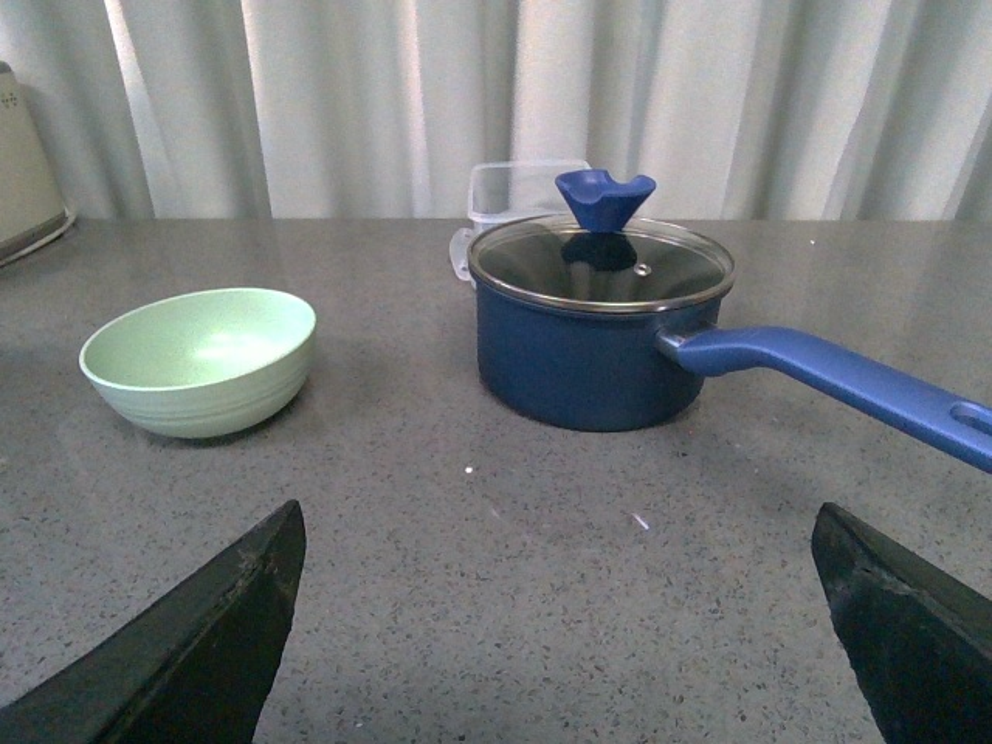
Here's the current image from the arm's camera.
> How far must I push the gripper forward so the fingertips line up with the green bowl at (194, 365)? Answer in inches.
11.8 inches more.
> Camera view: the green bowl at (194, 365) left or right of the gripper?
Left, that's it.
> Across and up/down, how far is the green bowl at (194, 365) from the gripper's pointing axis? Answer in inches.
Move the gripper 8.7 inches left and 5.4 inches down.
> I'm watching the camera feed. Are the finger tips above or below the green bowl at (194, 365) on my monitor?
In the picture, the finger tips are below the green bowl at (194, 365).
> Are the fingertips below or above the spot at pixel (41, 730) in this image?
In the image, the fingertips are above the spot at pixel (41, 730).
